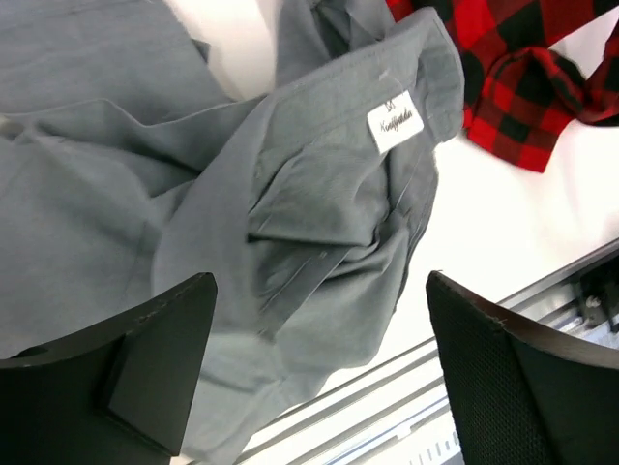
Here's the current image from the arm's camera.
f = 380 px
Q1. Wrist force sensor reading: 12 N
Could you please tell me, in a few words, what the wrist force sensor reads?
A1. It reads 12 N.

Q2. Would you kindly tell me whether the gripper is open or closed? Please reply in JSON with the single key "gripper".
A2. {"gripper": "open"}

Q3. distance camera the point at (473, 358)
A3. About 10.2 cm

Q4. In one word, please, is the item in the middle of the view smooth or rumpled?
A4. Rumpled

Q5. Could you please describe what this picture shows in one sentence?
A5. A rumpled grey piece of fabric with a small white label lies on a white surface near a red and black checked cloth, with two dark gripper jaws at the bottom of the view.

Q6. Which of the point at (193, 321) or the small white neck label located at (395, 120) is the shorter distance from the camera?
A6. The point at (193, 321)

